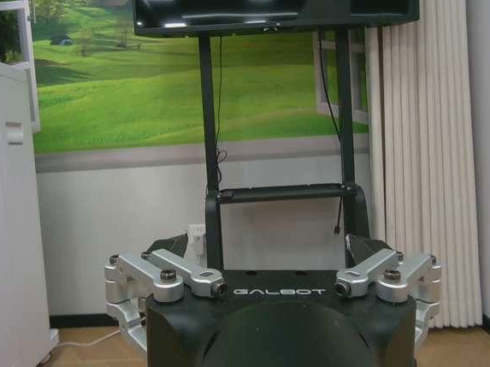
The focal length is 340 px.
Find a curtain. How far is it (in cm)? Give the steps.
Location: (422, 127)
Edges: (369, 145), (472, 140)
Apparent size = √((472 - 369)² + (145 - 140)²) = 103 px
True size ≈ 36.6 cm
Depth = focal length × true size / apparent size = 340 × 36.6 / 103 = 120.8 cm
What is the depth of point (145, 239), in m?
1.417
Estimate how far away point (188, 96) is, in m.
1.368
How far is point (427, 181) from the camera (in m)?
1.221
